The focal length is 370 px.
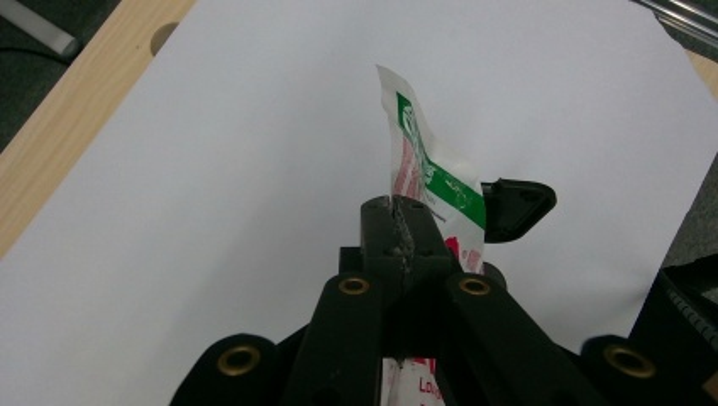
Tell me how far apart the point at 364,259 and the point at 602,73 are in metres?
0.362

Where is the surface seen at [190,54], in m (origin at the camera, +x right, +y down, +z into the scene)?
(-0.173, -0.152, 0.375)

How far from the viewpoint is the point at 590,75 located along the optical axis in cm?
33.9

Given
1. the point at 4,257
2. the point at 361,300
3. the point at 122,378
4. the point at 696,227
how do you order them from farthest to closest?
the point at 696,227, the point at 4,257, the point at 122,378, the point at 361,300

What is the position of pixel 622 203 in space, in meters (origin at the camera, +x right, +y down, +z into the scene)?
(0.230, 0.001, 0.319)

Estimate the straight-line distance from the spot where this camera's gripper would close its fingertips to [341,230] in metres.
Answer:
0.222

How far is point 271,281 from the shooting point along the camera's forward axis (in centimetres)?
32.9

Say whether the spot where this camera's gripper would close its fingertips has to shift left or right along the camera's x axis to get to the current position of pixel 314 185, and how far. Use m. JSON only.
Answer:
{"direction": "left", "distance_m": 0.052}

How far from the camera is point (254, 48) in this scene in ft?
1.217

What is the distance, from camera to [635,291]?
0.306 m

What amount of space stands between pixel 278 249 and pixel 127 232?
149 mm

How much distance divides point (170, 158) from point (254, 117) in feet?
0.303

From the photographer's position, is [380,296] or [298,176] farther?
[298,176]

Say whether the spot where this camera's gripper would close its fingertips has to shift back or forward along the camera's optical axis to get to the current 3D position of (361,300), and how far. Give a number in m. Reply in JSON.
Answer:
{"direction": "back", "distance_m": 0.043}

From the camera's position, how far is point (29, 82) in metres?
1.201

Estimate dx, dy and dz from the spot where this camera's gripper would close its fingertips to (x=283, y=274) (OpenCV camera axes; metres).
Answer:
(-0.077, 0.057, 0.216)

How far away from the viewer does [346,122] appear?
350 mm

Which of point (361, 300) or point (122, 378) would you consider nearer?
point (361, 300)

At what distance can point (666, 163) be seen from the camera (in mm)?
322

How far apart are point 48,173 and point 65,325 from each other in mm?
164

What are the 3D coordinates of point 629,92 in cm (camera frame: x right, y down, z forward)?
(24.7, -10.2, 33.4)

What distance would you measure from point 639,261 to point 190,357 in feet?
1.304

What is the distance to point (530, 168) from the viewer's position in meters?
0.330

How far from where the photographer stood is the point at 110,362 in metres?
0.328

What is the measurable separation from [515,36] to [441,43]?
7.1 centimetres

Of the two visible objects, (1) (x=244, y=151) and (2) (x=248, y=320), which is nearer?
(2) (x=248, y=320)

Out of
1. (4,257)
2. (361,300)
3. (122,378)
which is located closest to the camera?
(361,300)
